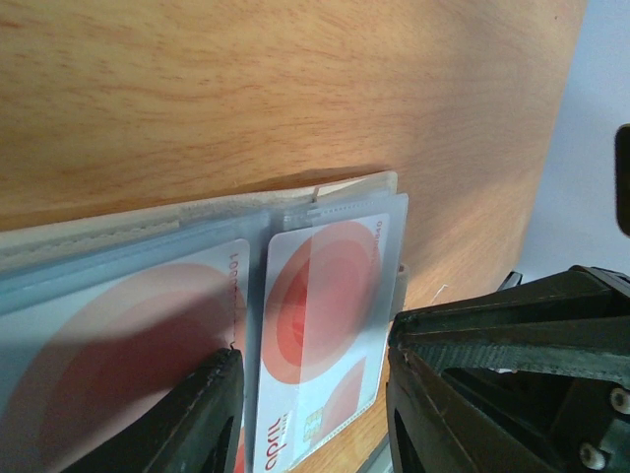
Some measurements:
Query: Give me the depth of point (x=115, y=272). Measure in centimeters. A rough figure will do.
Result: About 7 centimetres.
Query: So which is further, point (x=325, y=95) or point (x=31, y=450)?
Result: Point (x=325, y=95) lies farther out.
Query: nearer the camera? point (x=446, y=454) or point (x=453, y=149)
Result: Point (x=446, y=454) is nearer the lens.
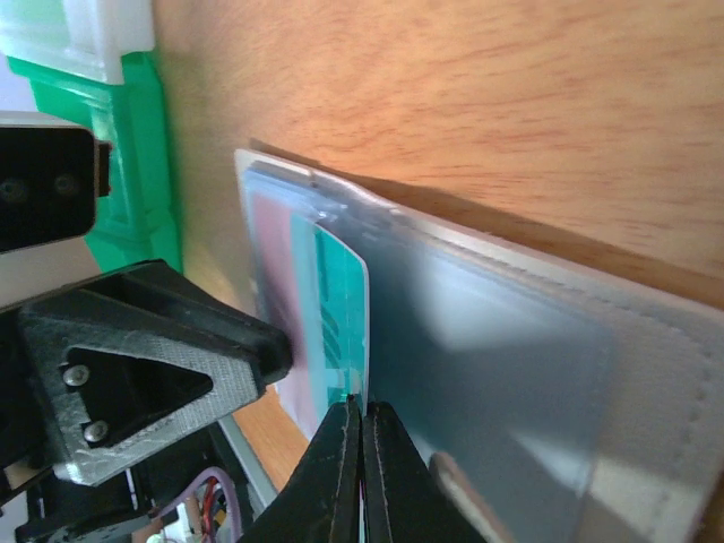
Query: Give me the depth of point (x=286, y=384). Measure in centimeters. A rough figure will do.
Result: About 17 centimetres.
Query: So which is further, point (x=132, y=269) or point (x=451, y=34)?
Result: Point (x=132, y=269) lies farther out.
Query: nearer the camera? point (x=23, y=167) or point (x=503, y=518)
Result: Point (x=503, y=518) is nearer the lens.
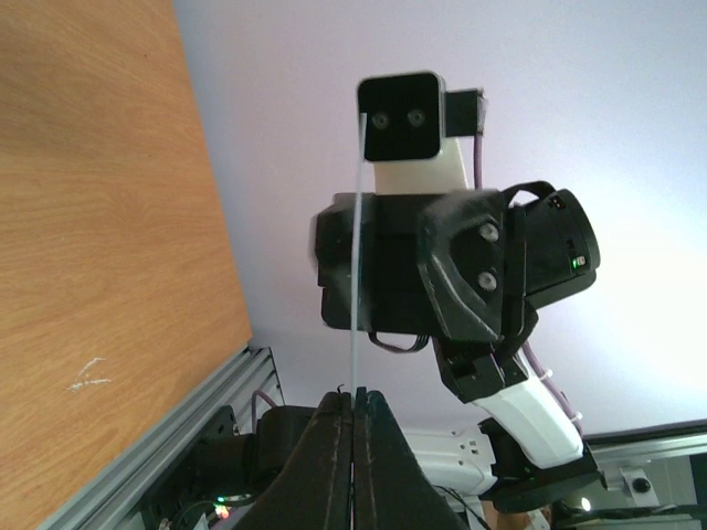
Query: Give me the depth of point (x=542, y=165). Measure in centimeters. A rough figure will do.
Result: About 69 centimetres.
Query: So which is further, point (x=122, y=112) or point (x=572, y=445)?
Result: Point (x=122, y=112) lies farther out.
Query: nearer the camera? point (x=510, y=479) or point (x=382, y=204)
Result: Point (x=382, y=204) is nearer the lens.
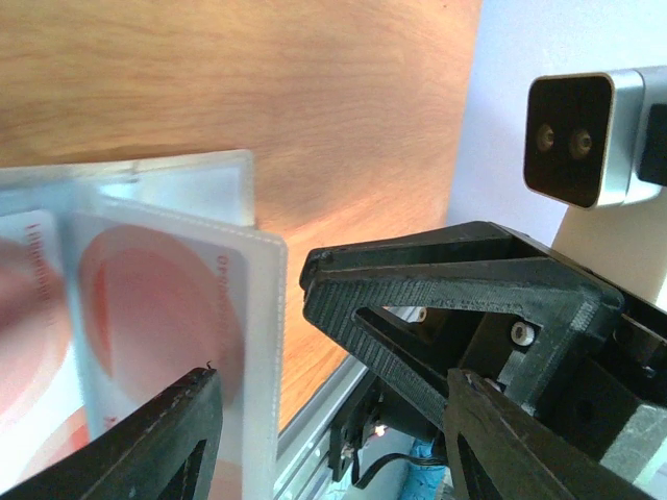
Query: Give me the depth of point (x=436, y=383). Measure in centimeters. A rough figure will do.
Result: About 13 centimetres.
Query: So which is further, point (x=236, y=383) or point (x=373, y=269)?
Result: Point (x=373, y=269) lies farther out.
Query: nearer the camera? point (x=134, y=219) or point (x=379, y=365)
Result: Point (x=134, y=219) is nearer the lens.
